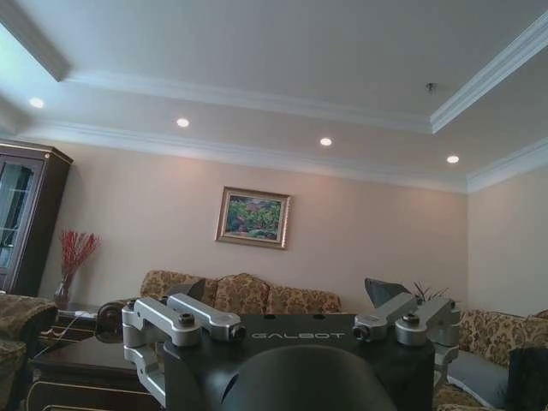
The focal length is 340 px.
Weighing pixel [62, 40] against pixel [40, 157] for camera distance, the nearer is pixel [62, 40].
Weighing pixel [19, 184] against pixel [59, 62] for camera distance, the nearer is pixel [59, 62].
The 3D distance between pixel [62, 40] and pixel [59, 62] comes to 0.3 m.
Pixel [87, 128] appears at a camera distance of 4.0 m.
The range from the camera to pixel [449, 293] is 3.6 m.
